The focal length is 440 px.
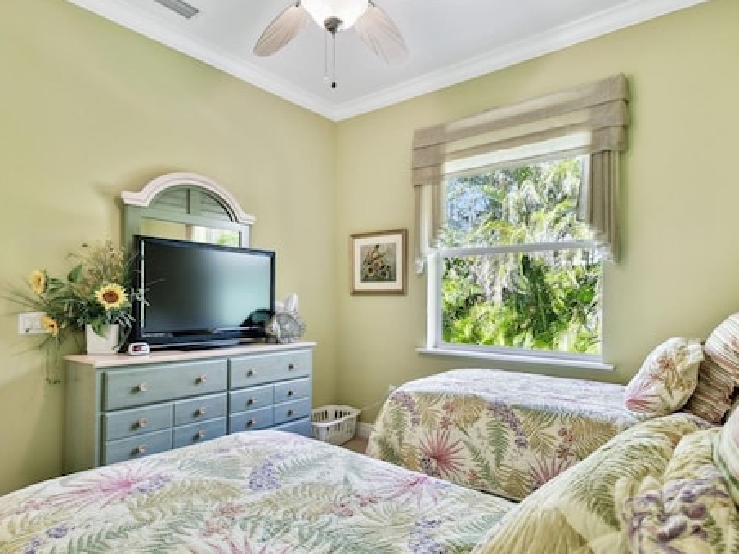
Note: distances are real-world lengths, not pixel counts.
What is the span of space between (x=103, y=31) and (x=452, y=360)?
3.21 m

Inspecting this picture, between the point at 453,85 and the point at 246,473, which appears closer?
the point at 246,473

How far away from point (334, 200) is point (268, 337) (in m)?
1.60

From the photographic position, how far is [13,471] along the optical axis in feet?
7.63

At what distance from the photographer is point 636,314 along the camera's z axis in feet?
9.06

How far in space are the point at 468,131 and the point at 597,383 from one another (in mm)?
2027

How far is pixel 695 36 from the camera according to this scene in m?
2.65

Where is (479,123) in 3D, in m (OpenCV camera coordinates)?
(0.83, -1.15, 3.39)

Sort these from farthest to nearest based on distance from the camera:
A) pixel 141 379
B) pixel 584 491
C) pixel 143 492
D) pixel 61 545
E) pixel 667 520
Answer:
pixel 141 379 > pixel 143 492 > pixel 61 545 > pixel 584 491 > pixel 667 520

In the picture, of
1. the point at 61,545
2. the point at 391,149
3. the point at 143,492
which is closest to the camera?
the point at 61,545

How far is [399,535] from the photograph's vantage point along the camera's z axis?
102 cm

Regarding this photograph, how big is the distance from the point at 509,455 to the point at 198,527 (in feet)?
5.43

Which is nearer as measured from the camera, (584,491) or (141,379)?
(584,491)

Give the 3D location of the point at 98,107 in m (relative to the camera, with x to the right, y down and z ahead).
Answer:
(-1.63, -1.02, 2.77)

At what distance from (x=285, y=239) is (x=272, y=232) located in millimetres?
145

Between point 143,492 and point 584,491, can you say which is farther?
point 143,492

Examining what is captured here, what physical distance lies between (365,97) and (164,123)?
177 cm

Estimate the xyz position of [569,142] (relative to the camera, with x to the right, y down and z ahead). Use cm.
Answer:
(134, -89, 300)

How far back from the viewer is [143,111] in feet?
9.73

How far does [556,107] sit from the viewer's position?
120 inches

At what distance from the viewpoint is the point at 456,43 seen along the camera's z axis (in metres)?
3.21

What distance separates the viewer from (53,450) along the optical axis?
8.05 ft

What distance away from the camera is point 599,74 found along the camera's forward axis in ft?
9.69
